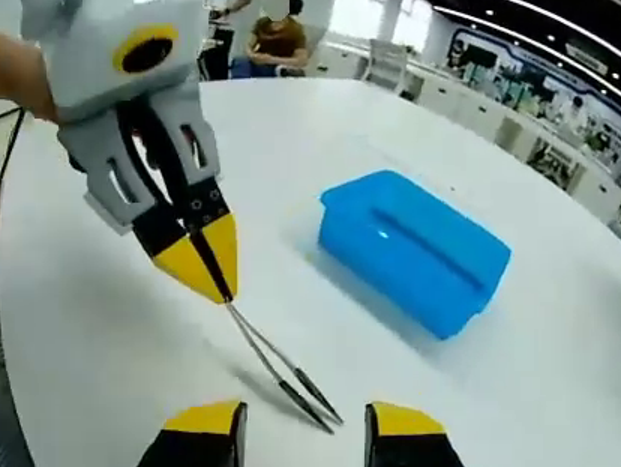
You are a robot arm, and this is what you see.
**Question:** What's the depth of the spot at column 380, row 449 in this frame?
**Answer:** It's roughly 68mm from the lens.

**Question:** From this vantage point, how far off is the spot at column 291, row 48?
**Answer:** Around 1832mm.

**Question:** Is it the spot at column 447, row 152 or the spot at column 528, row 242 that's closer to the camera?
**Answer:** The spot at column 528, row 242 is the nearer one.

**Question:** Straight-line distance, the spot at column 447, row 152 to the spot at column 440, row 194?
**Answer:** Straight line: 236mm.

